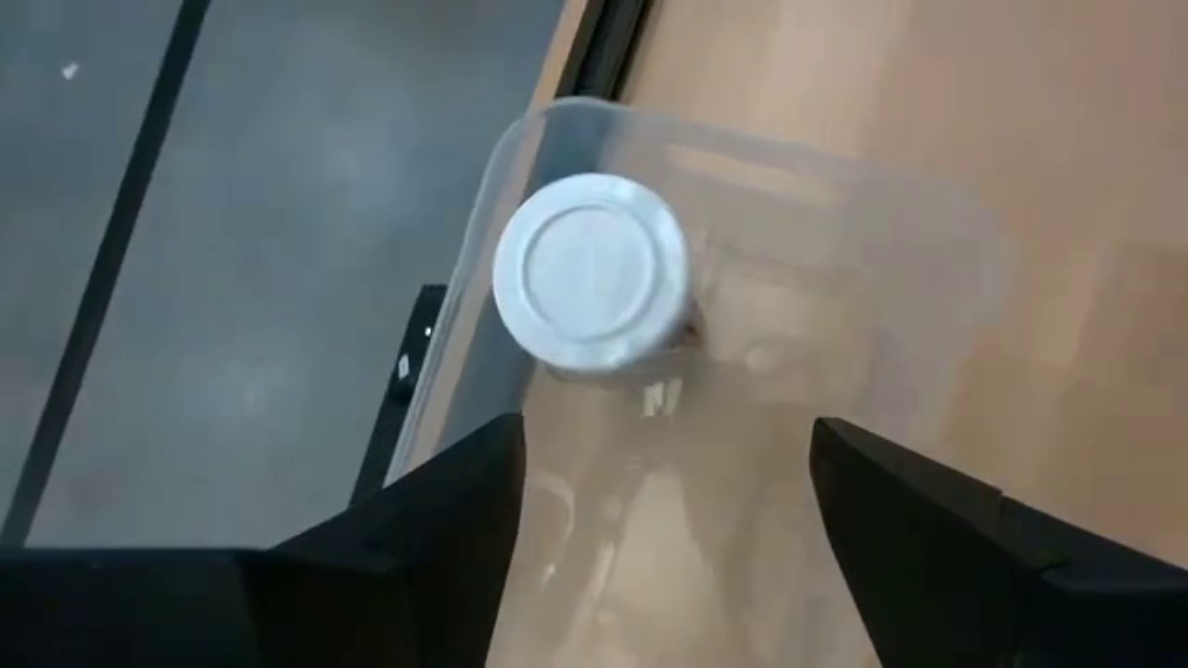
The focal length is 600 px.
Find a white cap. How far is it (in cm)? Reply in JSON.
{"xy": [591, 253], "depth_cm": 12.8}
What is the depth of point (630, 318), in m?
0.12
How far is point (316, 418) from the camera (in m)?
1.17
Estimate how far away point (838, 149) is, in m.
0.23
